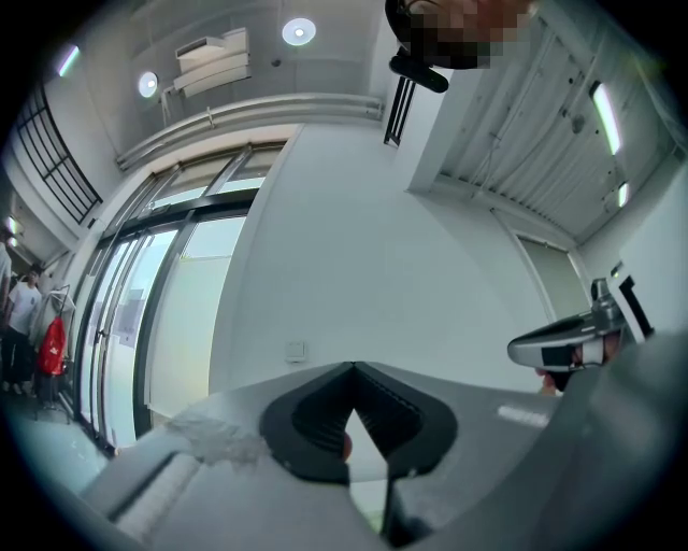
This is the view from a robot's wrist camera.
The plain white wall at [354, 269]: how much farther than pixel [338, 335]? 15.2 cm
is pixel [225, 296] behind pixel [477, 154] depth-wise no
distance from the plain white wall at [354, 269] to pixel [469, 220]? 116.5 cm
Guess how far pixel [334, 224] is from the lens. 93.3 cm
